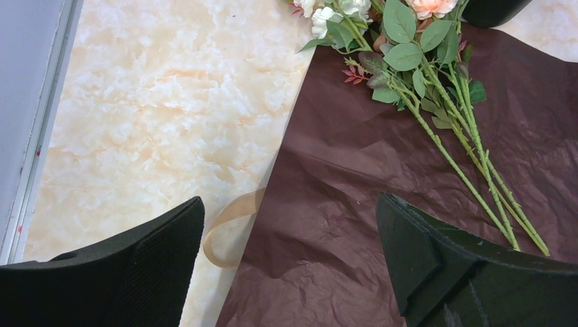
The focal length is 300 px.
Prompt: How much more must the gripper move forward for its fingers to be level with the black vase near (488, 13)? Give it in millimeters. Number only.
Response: 331

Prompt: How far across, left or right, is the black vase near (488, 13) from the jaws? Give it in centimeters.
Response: right by 26.5

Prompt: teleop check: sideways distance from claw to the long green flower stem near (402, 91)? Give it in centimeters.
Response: right by 13.4

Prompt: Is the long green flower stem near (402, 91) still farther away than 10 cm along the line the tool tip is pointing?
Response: yes

